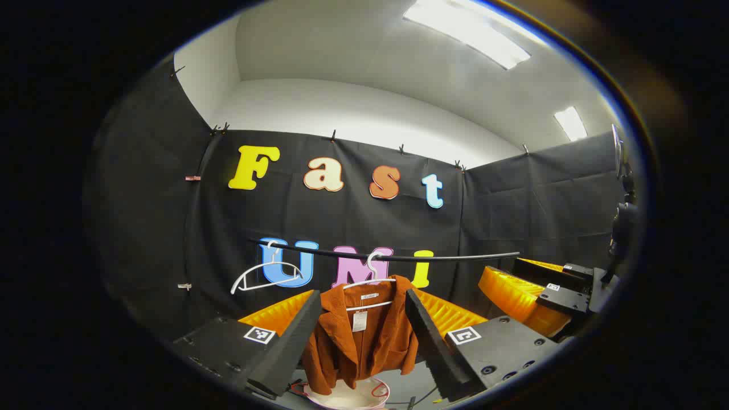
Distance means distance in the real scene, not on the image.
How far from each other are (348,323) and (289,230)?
657mm

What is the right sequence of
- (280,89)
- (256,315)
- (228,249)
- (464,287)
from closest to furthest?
(256,315) → (228,249) → (464,287) → (280,89)

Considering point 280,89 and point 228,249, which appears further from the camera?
point 280,89

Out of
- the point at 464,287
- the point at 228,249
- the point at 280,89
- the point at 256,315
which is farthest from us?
the point at 280,89

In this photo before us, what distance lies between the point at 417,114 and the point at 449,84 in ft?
2.08

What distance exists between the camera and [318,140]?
1063 millimetres

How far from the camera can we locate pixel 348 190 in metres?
1.03

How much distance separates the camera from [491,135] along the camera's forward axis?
1.90 meters

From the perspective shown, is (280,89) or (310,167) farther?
(280,89)

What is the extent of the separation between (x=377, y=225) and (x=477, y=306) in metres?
0.95

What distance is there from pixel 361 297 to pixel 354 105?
72.09 inches

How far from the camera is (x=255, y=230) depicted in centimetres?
85.3

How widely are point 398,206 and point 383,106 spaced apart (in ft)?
4.38

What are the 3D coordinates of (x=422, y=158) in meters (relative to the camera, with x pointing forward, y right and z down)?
(1.223, 0.423, -0.397)

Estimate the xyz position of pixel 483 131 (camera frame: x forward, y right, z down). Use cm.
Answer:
(188.4, 163.5, -116.3)

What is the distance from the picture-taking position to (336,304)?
0.40 m

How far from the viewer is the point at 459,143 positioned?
171.2cm

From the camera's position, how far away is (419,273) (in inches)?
40.36

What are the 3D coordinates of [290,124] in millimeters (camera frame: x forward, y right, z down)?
(1333, -628, -810)

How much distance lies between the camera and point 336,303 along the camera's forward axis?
0.40 m

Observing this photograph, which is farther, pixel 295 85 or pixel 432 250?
pixel 295 85

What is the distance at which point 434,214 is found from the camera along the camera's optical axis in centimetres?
112.7

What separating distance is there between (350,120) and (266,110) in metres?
0.82
